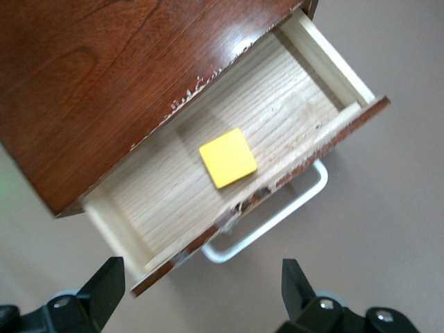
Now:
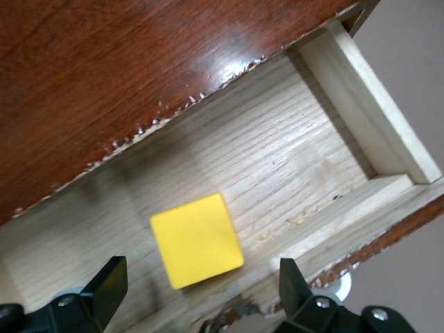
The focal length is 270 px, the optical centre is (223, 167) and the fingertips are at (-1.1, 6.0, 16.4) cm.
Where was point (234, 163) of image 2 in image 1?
[246, 113]
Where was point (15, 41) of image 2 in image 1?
[115, 56]
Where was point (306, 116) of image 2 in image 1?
[291, 75]
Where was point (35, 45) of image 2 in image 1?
[125, 56]
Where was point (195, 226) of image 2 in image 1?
[226, 149]
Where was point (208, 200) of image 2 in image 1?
[232, 131]
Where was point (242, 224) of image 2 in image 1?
[256, 152]
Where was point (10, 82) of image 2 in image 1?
[116, 79]
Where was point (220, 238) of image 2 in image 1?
[242, 154]
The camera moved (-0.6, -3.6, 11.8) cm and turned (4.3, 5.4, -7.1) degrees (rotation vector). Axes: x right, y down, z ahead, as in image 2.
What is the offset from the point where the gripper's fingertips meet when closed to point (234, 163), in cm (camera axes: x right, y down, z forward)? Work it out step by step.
Match in image 1: (246, 113)
Lens distortion: small
Corrected for the turn = (246, 113) rotated by (-4.3, -5.4, 7.1) degrees = (226, 136)
Parallax in y = 136 - 163 = -27 px
Pixels from centre = 136 - 167 = -31 px
Depth = (focal length * move down - pixels from centre * move ahead) / parallax = (270 * (-3.6) - (-31) * 11.8) / (-27) = (-972 - (-365.8)) / (-27) = -606.2 / (-27) = 22.5 cm
Right of the camera = (x - centre x) * depth / focal length = (234 - 223) * 22.5 / 270 = 0.9 cm
Down from the camera = (y - centre y) * depth / focal length = (163 - 167) * 22.5 / 270 = -0.3 cm
From the fingertips = (right, down, depth) - fingertips = (0.9, -0.3, 22.5) - (-1.1, 6.0, 16.4) = (2.0, -6.3, 6.1) cm
If I closed now, would that point be between the fingertips? no
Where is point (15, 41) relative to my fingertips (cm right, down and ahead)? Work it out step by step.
Match in image 1: (115, 56)
Lens distortion: small
Corrected for the turn = (115, 56) rotated by (-4.3, -5.4, 7.1) degrees = (102, 61)
Parallax in x = 102 - 15 = 87 px
Pixels from centre = 102 - 223 = -121 px
Depth = (focal length * move right - pixels from centre * move ahead) / parallax = (270 * (-0.6) - (-121) * 11.8) / 87 = (-162 - (-1427.8)) / 87 = 1265.8 / 87 = 14.5 cm
Right of the camera ≈ -11.3 cm
Down from the camera ≈ -6.9 cm
From the fingertips = (right, down, depth) - fingertips = (-11.3, -6.9, 14.5) - (-1.1, 6.0, 16.4) = (-10.2, -12.9, -1.9) cm
If I closed now, would that point be between the fingertips? no
